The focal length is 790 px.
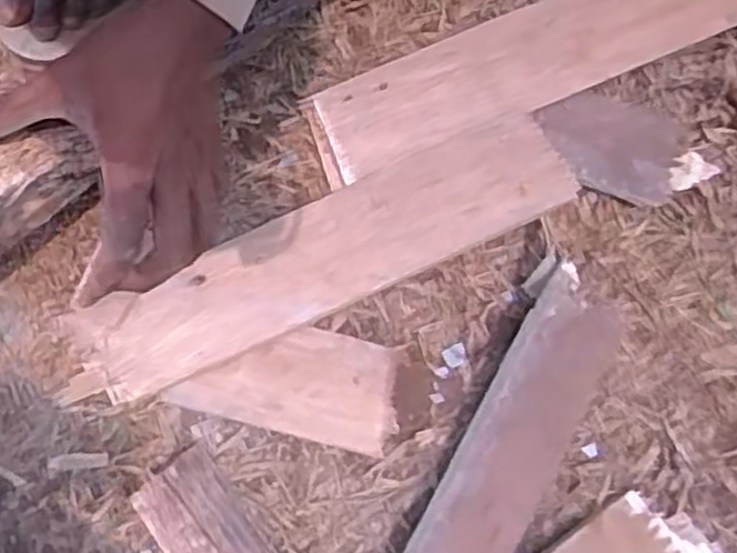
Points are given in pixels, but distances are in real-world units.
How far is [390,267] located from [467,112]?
0.129m

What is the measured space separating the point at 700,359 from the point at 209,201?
364 millimetres

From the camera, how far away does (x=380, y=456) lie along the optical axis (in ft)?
1.845

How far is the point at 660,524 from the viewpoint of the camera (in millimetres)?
588

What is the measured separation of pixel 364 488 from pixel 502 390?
0.388 ft

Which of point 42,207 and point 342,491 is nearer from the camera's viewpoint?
point 42,207

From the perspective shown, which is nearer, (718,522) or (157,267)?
(157,267)

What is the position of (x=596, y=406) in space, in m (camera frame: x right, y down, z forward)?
(0.152, 0.085, 0.597)

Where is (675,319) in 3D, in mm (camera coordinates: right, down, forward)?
(208, 25, 601)

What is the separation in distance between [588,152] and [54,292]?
395 mm

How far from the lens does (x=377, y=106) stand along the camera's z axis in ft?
1.883

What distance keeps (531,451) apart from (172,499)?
237mm

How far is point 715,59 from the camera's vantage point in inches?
25.01

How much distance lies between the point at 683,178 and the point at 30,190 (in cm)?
45.0

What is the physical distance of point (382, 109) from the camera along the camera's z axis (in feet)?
1.883

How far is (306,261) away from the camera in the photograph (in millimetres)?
542

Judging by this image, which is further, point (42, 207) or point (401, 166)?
point (401, 166)

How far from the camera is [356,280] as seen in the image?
0.539 m

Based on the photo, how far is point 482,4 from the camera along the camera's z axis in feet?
2.001

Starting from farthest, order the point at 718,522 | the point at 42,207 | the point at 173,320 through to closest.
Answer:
the point at 718,522 → the point at 173,320 → the point at 42,207

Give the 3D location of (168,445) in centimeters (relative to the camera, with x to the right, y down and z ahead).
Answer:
(-14.0, 11.4, 55.1)

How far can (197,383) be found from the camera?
21.62 inches

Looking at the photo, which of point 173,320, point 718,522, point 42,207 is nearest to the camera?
point 42,207
